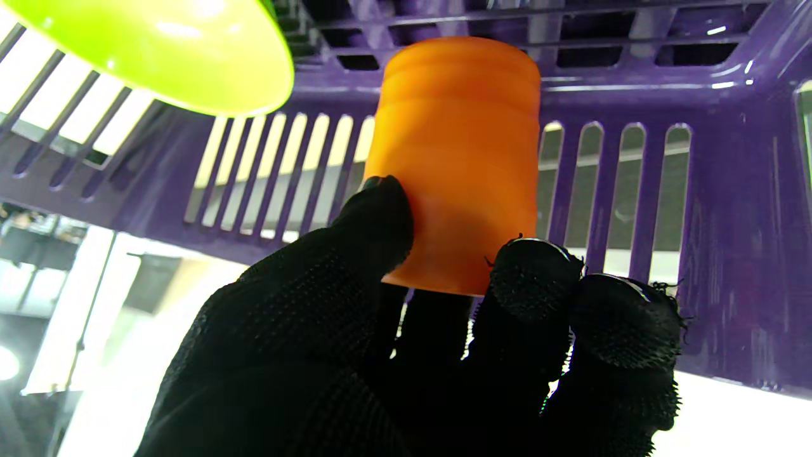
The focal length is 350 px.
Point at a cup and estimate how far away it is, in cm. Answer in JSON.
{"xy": [459, 159], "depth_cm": 11.8}
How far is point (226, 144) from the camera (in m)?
0.286
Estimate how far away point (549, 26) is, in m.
0.165
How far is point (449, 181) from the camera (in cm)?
11.7
